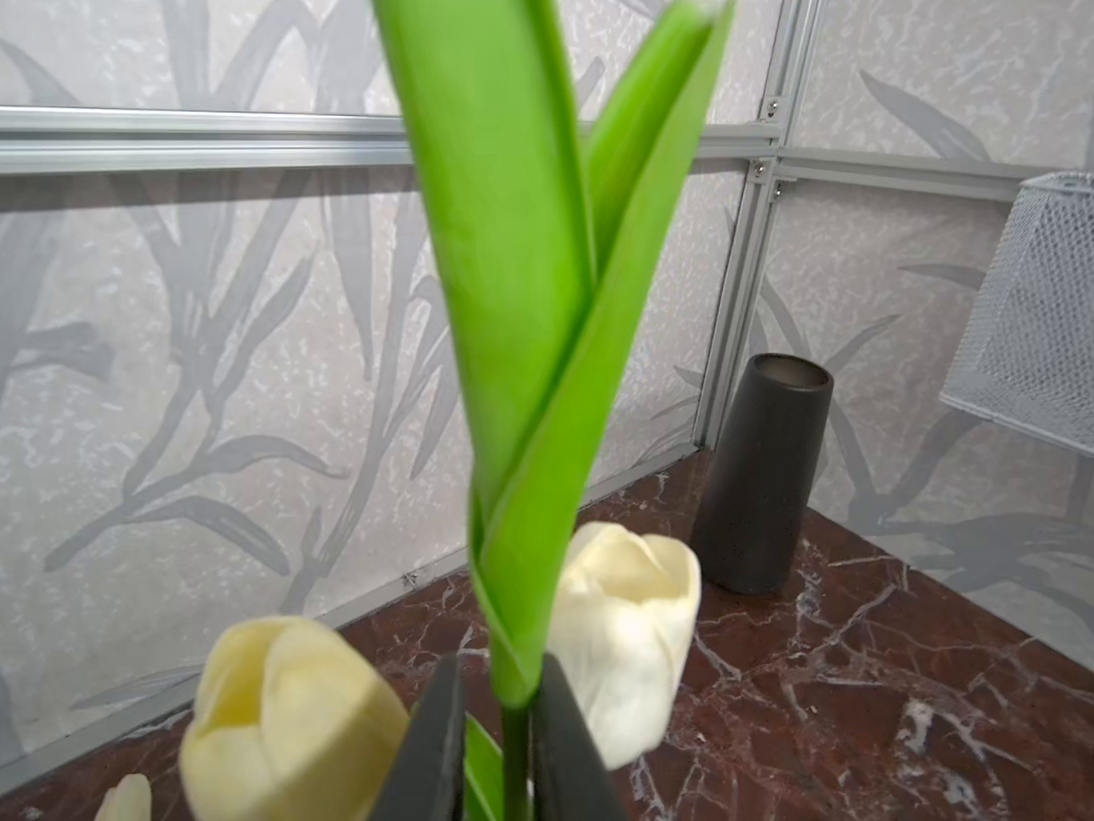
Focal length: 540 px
the tall black vase actual length: 8.7 inches
camera range to the tall black vase: 20.2 inches
